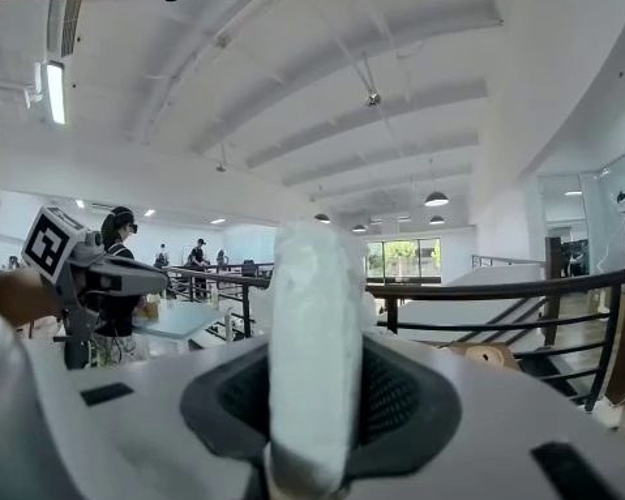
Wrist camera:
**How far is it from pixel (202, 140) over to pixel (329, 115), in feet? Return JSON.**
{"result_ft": 8.8}

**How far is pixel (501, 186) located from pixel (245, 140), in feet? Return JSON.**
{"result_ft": 17.0}

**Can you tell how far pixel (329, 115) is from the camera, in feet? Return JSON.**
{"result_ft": 10.0}

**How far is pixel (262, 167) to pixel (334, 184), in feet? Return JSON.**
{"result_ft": 7.2}

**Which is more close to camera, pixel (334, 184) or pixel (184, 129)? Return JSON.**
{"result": "pixel (184, 129)"}

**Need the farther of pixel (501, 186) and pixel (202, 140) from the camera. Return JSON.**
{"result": "pixel (202, 140)"}

